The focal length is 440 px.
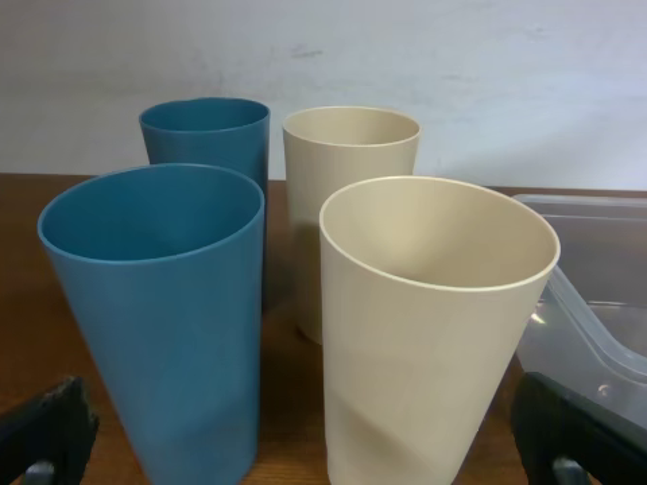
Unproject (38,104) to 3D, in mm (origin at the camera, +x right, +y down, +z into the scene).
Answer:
(-406, -197, 604)

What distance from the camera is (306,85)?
22.82 inches

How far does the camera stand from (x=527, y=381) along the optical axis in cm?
9.2

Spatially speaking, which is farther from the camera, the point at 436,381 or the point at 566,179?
the point at 566,179

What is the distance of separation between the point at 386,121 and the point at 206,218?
15.5cm

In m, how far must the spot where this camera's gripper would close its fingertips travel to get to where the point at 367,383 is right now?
0.075

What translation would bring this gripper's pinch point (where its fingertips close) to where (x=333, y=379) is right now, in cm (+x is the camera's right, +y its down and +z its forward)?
(0.9, 2.3, 8.7)

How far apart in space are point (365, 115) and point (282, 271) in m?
0.181

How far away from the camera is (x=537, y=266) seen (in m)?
0.165

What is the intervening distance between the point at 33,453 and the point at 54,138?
683 mm

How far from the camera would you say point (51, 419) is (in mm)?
78

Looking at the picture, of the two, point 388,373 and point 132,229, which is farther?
point 132,229

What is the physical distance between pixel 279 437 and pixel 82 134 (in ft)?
1.815

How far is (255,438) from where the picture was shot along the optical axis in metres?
0.253

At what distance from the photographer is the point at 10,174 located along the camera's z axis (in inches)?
24.98

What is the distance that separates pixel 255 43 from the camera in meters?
0.556

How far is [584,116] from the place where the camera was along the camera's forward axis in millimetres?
585

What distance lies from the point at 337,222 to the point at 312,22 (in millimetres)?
439

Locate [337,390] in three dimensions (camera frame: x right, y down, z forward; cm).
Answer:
(0.6, 6.1, 18.2)

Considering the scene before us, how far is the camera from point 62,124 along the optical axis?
0.618 metres

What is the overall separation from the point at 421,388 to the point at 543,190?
564mm

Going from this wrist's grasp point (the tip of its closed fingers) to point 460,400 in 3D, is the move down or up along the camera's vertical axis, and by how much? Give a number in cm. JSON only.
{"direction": "down", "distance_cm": 2.4}

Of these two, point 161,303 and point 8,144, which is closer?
point 161,303

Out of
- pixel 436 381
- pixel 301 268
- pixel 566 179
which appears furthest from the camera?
pixel 566 179

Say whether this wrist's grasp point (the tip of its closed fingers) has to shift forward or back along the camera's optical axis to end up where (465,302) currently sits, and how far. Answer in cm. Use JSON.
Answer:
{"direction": "forward", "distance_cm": 3.8}

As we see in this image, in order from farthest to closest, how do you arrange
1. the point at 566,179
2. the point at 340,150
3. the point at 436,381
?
the point at 566,179
the point at 340,150
the point at 436,381

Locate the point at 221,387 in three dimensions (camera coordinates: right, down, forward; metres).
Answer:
(-0.046, 0.065, 0.194)
